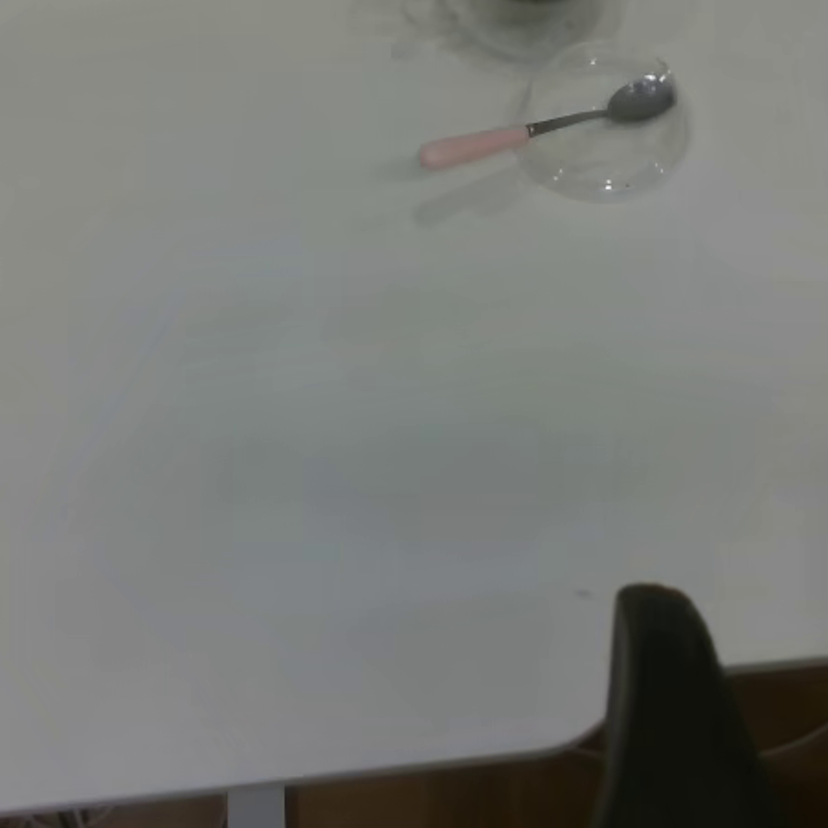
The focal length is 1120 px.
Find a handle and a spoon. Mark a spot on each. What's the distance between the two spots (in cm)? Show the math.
Handle: at (450, 151), depth ~ 56.2 cm
Spoon: at (637, 101), depth ~ 56.7 cm
Offset in the image plane ~ 9.7 cm
Depth offset = 56.7 - 56.2 = 0.5 cm
Straight-line distance = sqrt(offset in the image plane**2 + depth offset**2) = sqrt(9.7**2 + 0.5**2) = 9.7 cm
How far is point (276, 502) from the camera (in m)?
0.496
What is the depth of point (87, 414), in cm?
52.0
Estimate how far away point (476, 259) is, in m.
0.540
